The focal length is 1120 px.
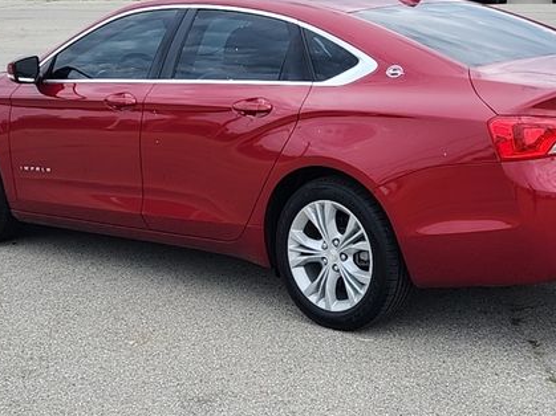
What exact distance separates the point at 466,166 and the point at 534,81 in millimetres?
519

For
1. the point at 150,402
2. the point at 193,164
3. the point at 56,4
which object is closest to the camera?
the point at 150,402

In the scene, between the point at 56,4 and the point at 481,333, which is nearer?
the point at 481,333

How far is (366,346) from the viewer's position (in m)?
5.16

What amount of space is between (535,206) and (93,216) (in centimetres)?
278

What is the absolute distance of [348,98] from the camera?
5.21 metres

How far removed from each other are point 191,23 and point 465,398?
8.79 feet

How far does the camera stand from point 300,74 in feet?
18.0

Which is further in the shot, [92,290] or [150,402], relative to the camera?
[92,290]

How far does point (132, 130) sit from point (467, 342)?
2.17 metres

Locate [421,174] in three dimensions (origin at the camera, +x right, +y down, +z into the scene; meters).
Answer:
(0.63, -0.15, 4.90)

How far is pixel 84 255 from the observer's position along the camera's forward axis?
22.8 feet

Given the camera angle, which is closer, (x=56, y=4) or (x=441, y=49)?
(x=441, y=49)

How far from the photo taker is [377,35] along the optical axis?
5.36 metres

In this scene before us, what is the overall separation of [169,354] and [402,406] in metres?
1.20

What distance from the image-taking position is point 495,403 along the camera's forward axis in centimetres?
445

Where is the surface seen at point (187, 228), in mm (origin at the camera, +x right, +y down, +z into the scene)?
(-477, 108, 5945)

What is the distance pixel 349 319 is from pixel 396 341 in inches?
9.5

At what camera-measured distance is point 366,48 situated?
5.30m

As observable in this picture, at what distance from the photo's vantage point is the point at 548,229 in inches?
183

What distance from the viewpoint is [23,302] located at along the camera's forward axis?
5.95 meters

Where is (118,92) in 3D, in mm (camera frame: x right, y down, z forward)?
(-879, -642, 6189)

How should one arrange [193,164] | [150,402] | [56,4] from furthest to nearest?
[56,4], [193,164], [150,402]
